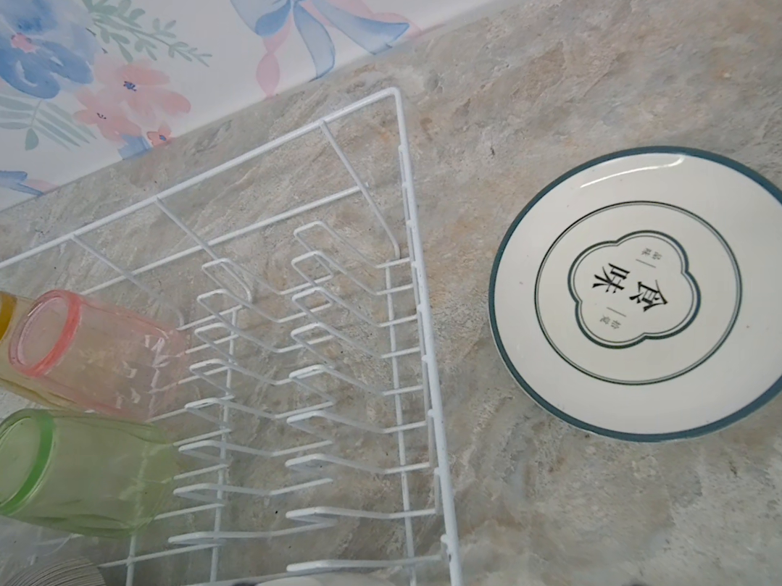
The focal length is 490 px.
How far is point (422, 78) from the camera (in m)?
0.47
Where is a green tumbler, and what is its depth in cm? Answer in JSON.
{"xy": [75, 473], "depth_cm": 31.5}
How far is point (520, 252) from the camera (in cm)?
33.0
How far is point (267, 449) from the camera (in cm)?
38.3
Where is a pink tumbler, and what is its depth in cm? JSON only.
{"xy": [104, 356], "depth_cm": 36.4}
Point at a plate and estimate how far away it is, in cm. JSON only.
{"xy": [659, 286], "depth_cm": 30.0}
